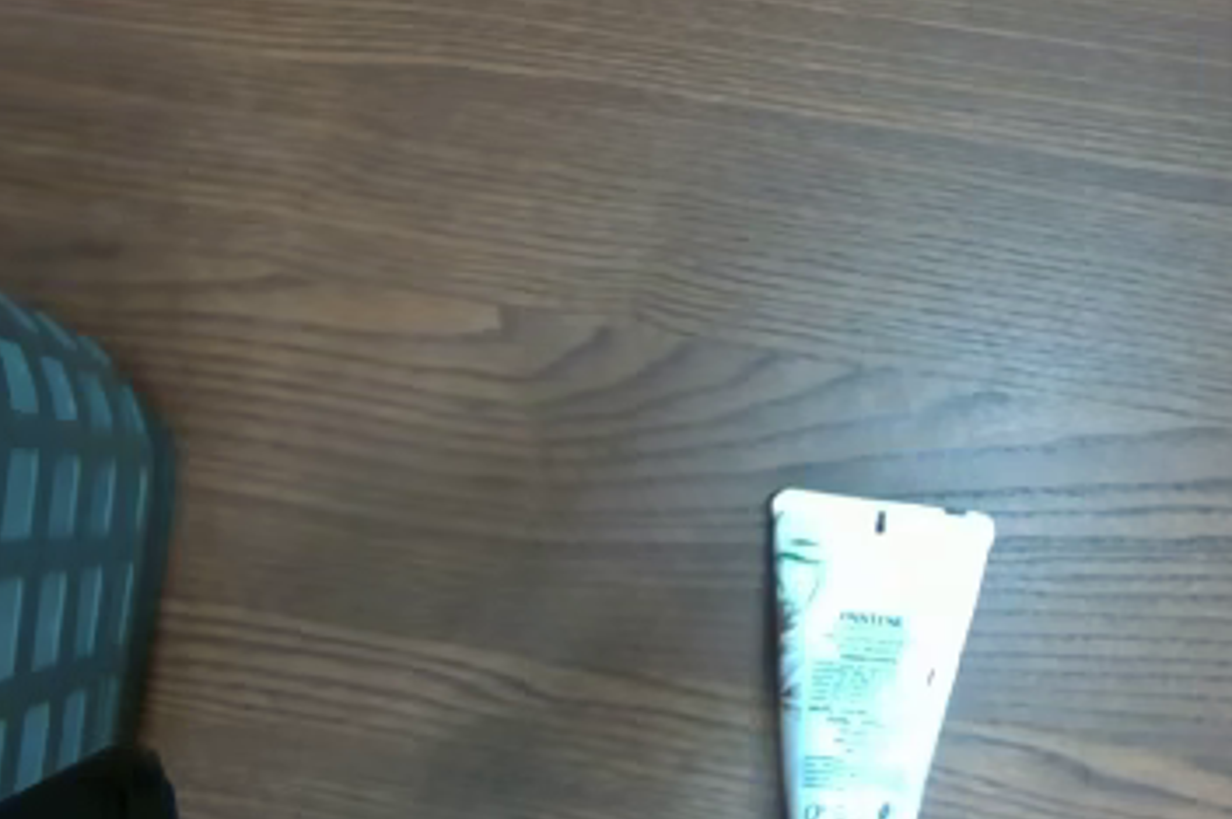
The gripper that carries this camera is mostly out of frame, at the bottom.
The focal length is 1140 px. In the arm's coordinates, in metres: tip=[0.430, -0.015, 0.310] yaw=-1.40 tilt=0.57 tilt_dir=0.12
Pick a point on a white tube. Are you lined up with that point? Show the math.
White tube: pixel (876, 561)
Going straight down, the gripper lands at: (719, 601)
Gap right in the image ≈ 0.054 m
Gap up in the image ≈ 0.016 m
Image right, in the arm's axes = (cos(yaw), sin(yaw)) = (cos(-1.40), sin(-1.40)) = (0.170, -0.985)
Image up, in the arm's axes = (-sin(yaw), cos(yaw)) = (0.985, 0.170)
Move = gap right × image right + gap up × image up = 0.054 × (0.170, -0.985) + 0.016 × (0.985, 0.170) = (0.025, -0.050) m
New position = tip + move = (0.430, -0.015) + (0.025, -0.050) = (0.455, -0.065) m
Distance to move = √(0.025² + (-0.050)²) = 0.056 m
Lined up (within 0.02 m)? 0.056 ≥ 0.02, so no
